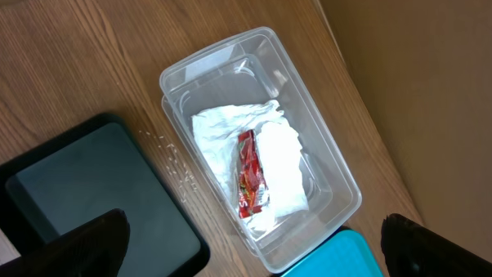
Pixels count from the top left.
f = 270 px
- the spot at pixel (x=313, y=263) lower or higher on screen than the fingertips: lower
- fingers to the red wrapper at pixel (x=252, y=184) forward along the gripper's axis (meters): 0.265
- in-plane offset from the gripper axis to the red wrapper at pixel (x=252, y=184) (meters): left: 0.007 / down: 0.185
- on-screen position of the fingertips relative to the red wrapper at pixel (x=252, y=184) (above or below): below
